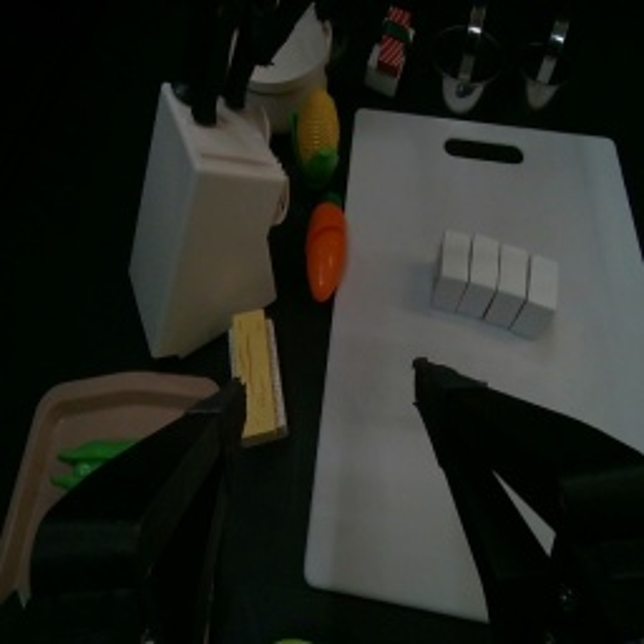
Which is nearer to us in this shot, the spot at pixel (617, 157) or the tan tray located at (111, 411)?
tan tray located at (111, 411)
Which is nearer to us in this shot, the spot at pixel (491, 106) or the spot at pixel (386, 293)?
spot at pixel (386, 293)
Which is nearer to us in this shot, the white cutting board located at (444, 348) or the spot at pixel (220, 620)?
spot at pixel (220, 620)
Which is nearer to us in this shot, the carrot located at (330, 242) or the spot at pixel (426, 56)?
carrot located at (330, 242)
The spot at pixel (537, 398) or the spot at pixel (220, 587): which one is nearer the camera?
spot at pixel (220, 587)
